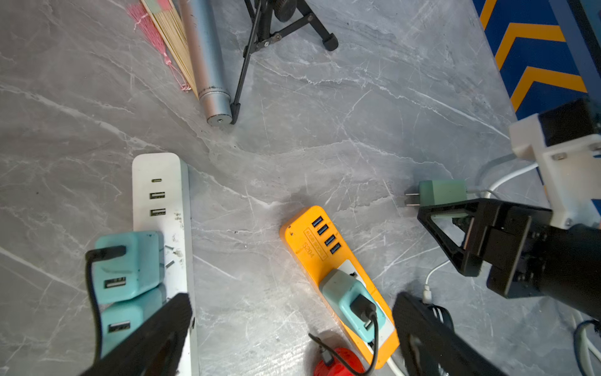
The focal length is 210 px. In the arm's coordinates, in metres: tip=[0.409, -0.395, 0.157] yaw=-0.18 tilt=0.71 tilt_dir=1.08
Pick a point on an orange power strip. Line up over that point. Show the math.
Orange power strip: pixel (322, 253)
Going straight down, the gripper lands at: (261, 261)
Error right in the picture ~ 0.056 m
Error up in the picture ~ 0.008 m
Picture right, in the arm's axes = (cos(yaw), sin(yaw)) = (cos(-0.18), sin(-0.18)) = (0.984, -0.179)
Picture up, in the arm's axes = (-sin(yaw), cos(yaw)) = (0.179, 0.984)
Move = error right * picture right + error up * picture up = 0.056 * (0.984, -0.179) + 0.008 * (0.179, 0.984) = (0.057, -0.002) m
New position = tip + move = (0.409, -0.395) + (0.057, -0.002) = (0.466, -0.397) m
Distance to move = sqrt(0.057**2 + (-0.002)**2) = 0.057 m
Lined up before moving (within 0.02 m)? 0.057 >= 0.02, so no
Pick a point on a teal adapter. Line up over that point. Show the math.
Teal adapter: pixel (124, 276)
Going straight down, the gripper lands at: (261, 261)
Error right in the picture ~ -0.096 m
Error up in the picture ~ 0.004 m
Picture right, in the arm's axes = (cos(yaw), sin(yaw)) = (cos(-0.18), sin(-0.18)) = (0.984, -0.179)
Picture up, in the arm's axes = (-sin(yaw), cos(yaw)) = (0.179, 0.984)
Move = error right * picture right + error up * picture up = -0.096 * (0.984, -0.179) + 0.004 * (0.179, 0.984) = (-0.094, 0.021) m
New position = tip + move = (0.409, -0.395) + (-0.094, 0.021) = (0.315, -0.374) m
Distance to move = sqrt((-0.094)**2 + 0.021**2) = 0.096 m
Lined up before moving (within 0.02 m)? 0.096 >= 0.02, so no
